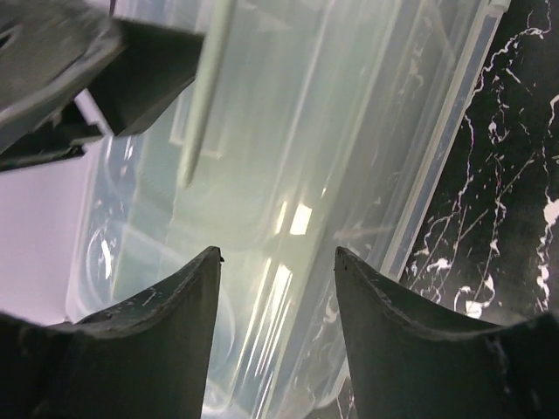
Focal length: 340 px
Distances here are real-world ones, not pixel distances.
A straight line from the spot at (x=203, y=260) to the spot at (x=185, y=327) would be 1.4 inches long.
A straight line from the spot at (x=164, y=361) to the spot at (x=453, y=209) would be 12.1 inches long.
A straight line from the spot at (x=519, y=160) to the spot at (x=438, y=323) would be 11.2 inches long.
Given the spot at (x=453, y=209) and the spot at (x=185, y=327), the farther one from the lens is the spot at (x=453, y=209).
